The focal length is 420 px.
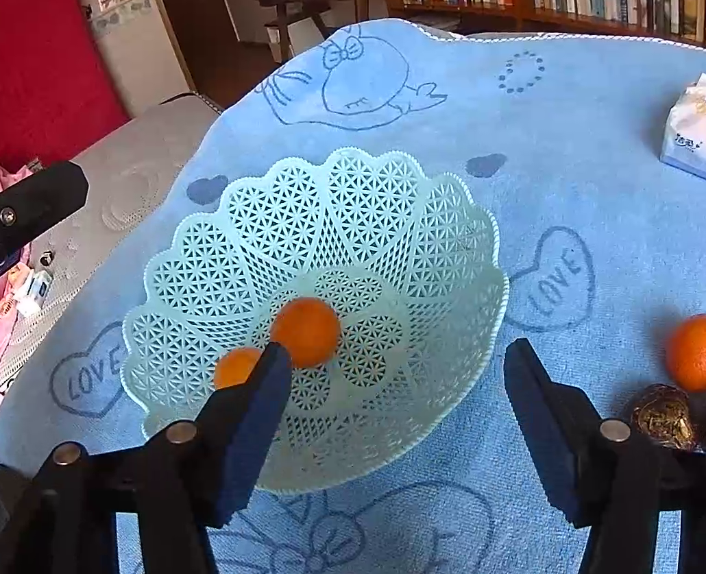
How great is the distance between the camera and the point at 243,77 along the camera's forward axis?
3419 millimetres

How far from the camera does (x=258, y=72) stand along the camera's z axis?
340.7 centimetres

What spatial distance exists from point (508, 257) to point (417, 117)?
0.693 feet

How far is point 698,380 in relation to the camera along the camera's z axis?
146 millimetres

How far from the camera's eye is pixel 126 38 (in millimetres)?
2681

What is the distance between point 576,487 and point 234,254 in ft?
0.854

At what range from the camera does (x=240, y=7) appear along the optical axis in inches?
161.91

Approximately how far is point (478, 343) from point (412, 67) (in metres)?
0.369

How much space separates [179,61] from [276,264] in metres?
3.624

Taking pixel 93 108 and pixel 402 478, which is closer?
pixel 402 478

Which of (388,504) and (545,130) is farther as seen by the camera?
(545,130)

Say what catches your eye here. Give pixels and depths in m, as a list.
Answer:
- basket (402, 226): 0.265 m

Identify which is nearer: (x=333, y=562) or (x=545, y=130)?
(x=333, y=562)

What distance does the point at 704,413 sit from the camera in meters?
0.149

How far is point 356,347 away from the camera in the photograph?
0.241 meters

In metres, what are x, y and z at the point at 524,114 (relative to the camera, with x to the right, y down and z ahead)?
(0.158, -0.158, 0.344)

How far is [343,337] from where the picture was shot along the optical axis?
24.6 centimetres

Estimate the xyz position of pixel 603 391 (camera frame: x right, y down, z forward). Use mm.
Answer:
(123, 56, 180)
